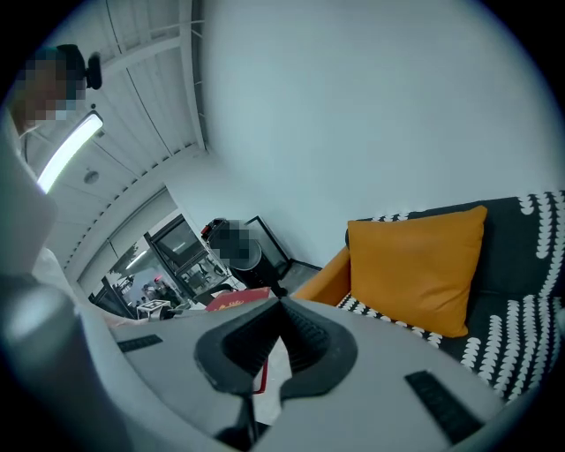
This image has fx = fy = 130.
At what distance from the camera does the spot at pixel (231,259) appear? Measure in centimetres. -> Somewhere near 104 centimetres.
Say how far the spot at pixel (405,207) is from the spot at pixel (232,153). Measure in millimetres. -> Looks like 1725 millimetres.
